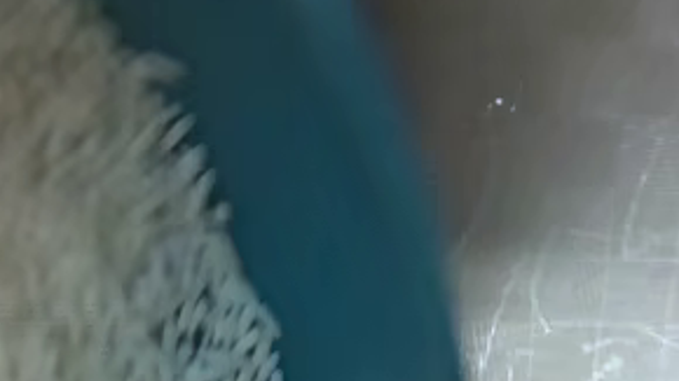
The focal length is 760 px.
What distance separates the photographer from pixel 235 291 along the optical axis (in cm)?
13.1

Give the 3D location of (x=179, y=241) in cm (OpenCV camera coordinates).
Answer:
(-2.7, 0.9, 13.2)

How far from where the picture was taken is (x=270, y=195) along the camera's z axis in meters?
0.129

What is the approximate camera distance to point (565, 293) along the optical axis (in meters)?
0.134

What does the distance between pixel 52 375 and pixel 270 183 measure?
0.053m

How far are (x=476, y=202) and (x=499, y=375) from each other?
1.32 inches

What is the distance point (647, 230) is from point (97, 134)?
95mm

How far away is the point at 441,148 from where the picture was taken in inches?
5.17

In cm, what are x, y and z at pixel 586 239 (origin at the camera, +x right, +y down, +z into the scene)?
(4.4, 0.9, 13.2)

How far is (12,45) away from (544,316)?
10.1cm

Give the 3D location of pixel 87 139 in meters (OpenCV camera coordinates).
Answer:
(-0.041, -0.008, 0.132)

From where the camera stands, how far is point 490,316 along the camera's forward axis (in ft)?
0.446

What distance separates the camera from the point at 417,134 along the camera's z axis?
0.430ft

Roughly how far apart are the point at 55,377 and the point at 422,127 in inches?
3.08

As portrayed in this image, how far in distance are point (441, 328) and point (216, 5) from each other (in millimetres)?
66

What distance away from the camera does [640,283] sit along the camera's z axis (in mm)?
132

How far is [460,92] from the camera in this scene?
13.0 centimetres

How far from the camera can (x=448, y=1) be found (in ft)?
0.417
